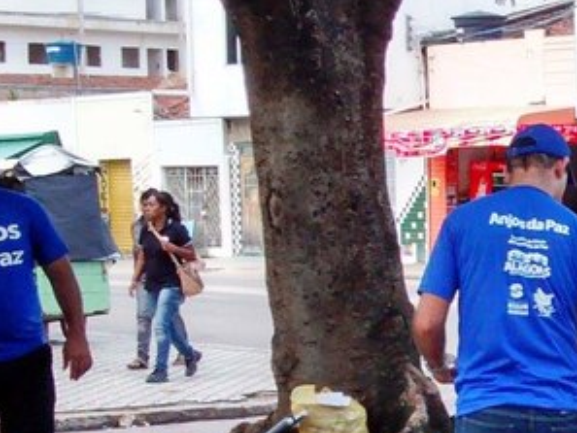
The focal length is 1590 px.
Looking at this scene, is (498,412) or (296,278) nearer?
(498,412)

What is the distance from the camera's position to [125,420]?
460 inches

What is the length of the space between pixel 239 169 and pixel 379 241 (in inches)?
1325

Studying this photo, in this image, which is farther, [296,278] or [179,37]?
[179,37]

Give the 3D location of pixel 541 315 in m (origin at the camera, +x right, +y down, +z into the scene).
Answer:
(0.76, 0.30, 4.76)

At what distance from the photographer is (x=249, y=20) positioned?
695cm

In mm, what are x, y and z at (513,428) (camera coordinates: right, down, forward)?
(663, 626, 4654)

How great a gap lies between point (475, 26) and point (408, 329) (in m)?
29.8

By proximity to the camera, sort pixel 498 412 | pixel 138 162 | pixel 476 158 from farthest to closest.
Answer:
1. pixel 138 162
2. pixel 476 158
3. pixel 498 412

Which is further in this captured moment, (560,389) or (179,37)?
(179,37)

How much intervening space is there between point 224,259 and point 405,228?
5.64 meters

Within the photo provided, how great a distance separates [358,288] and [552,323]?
218 cm

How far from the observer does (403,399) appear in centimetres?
695

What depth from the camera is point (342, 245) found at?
6893 millimetres

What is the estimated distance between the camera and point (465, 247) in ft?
16.0

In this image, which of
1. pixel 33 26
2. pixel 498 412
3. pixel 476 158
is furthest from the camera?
pixel 33 26

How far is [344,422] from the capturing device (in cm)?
674

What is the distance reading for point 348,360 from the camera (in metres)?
6.95

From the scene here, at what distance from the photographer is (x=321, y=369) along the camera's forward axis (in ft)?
22.8

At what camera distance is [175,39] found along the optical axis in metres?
66.7

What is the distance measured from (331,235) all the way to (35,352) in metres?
1.33

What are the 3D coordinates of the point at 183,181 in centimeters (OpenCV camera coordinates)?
(-267, -89, 4193)

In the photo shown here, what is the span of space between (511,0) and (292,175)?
183 centimetres
